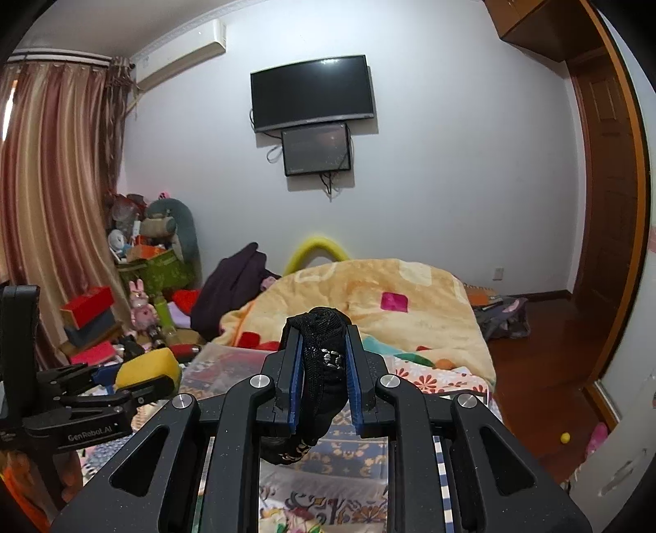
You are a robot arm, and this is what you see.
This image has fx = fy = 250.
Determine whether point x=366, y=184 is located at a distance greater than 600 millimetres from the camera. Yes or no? yes
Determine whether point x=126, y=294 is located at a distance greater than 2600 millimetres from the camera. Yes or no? no
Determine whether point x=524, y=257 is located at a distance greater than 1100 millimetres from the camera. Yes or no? yes
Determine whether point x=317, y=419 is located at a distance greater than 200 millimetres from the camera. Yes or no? no
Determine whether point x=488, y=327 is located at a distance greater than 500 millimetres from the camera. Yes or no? yes
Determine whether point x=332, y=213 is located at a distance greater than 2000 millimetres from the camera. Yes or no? no
